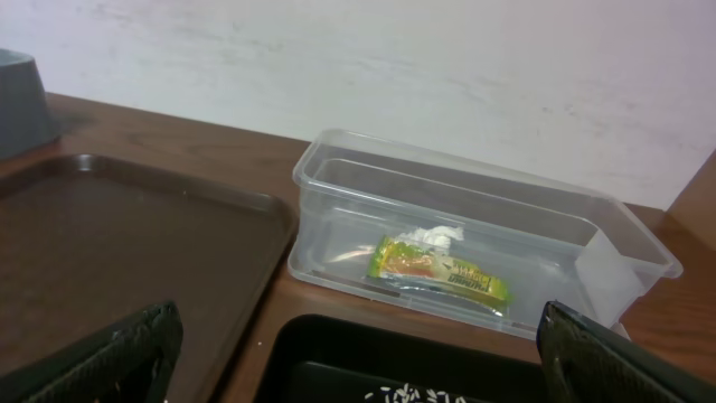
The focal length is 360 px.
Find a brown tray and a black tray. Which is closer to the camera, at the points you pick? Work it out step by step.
Brown tray: pixel (128, 235), depth ≈ 34.2 cm
Black tray: pixel (337, 358), depth ≈ 26.4 cm
Compare the depths: 26.4 < 34.2
Closer to the camera: black tray
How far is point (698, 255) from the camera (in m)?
0.511
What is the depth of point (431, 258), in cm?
30.8
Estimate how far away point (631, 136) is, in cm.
56.7
